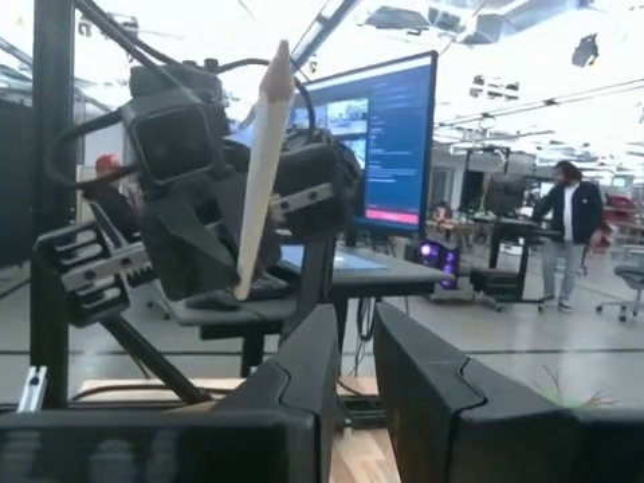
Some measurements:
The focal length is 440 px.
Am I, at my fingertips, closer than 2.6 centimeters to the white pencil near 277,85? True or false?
False.

